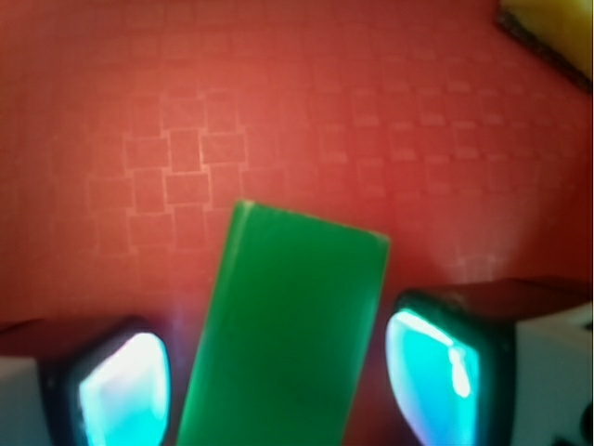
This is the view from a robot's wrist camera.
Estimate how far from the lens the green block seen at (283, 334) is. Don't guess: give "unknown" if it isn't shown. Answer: It's 58 mm away.
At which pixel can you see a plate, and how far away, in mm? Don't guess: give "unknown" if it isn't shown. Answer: unknown
